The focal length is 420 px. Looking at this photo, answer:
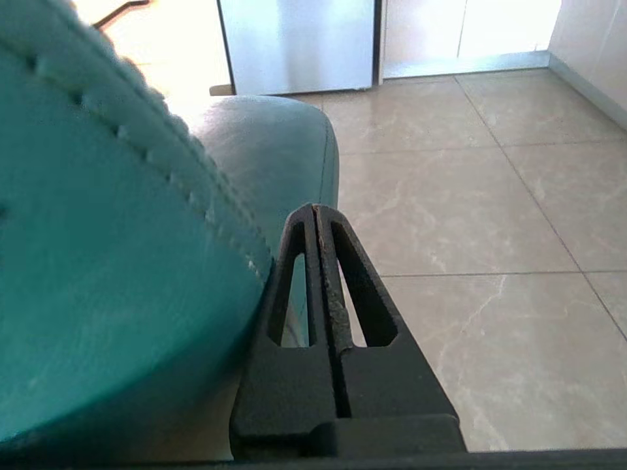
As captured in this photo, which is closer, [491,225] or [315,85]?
[491,225]

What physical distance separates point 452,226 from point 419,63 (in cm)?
97.1

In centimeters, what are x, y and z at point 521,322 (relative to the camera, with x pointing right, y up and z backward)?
(43.0, -18.3, -90.7)

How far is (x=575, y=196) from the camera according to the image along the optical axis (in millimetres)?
1189

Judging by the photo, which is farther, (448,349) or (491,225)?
(491,225)

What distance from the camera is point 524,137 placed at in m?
1.438

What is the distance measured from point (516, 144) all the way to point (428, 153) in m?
0.269

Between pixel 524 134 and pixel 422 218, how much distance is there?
21.93 inches

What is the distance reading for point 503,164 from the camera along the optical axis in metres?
1.329

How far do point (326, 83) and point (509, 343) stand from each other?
4.282 feet

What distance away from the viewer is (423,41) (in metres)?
1.756

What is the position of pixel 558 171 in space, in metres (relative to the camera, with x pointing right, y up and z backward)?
(0.705, 0.184, -1.269)

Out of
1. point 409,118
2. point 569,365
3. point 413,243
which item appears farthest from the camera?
point 409,118

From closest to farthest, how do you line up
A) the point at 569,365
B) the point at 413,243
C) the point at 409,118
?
the point at 569,365 → the point at 413,243 → the point at 409,118

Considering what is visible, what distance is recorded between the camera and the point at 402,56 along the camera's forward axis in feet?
5.904

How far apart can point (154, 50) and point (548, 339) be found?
2.429m

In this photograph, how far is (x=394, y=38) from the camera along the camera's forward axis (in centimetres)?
175.4

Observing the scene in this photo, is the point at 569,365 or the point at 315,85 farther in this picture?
the point at 315,85

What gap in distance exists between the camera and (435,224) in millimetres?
1169

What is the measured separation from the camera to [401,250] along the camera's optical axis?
1.109 metres

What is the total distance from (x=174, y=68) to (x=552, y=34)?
1740 millimetres

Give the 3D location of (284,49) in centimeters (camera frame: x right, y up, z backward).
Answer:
(-12.1, 75.2, -169.5)

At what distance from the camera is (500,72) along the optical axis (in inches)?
71.67
